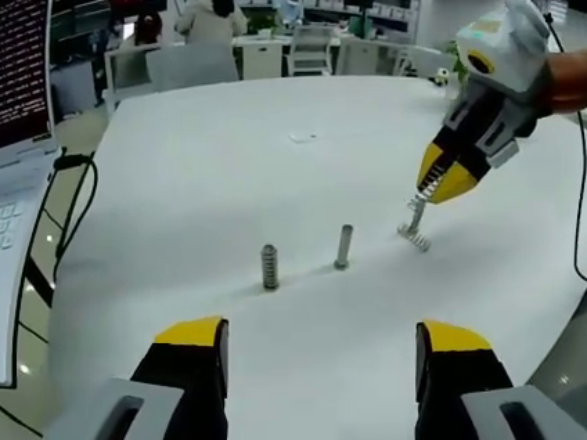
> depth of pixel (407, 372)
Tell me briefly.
I'd say 228mm.
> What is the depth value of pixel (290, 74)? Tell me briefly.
It's roughly 2819mm from the lens.
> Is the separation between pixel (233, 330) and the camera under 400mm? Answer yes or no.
yes
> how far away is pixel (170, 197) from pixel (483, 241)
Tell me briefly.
Estimated: 481mm.
